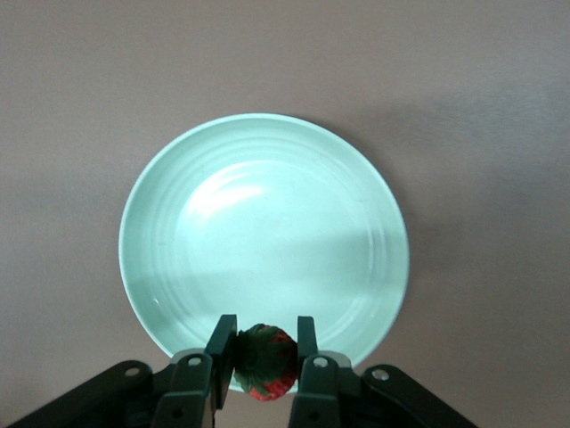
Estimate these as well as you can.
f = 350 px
Q1. How distant is the plate at pixel (264, 224) from the strawberry at pixel (265, 361), in inches? No need to be exact.
A1. about 5 inches

Q2. What depth would a depth sensor at the camera report for the plate at pixel (264, 224), in inches? No need to be exact.
A2. about 10 inches

Q3. Of the strawberry at pixel (265, 361) and the surface at (435, 308), which is a longer way from the camera?
A3. the surface at (435, 308)

Q4. When you look at this picture and think about how far things are from the camera, which would you say is nearer, the surface at (224, 315) or the surface at (542, 169)?
A4. the surface at (224, 315)

Q5. What depth would a depth sensor at the camera report for the surface at (421, 311), in inches? No need to be exact.
A5. about 10 inches

Q6. Depth reading at the surface at (371, 103), in inches? No need to be exact.
A6. about 9 inches

Q7. Please compare the surface at (122, 411) and the surface at (251, 144) and say which is nearer to the camera.
A7. the surface at (122, 411)

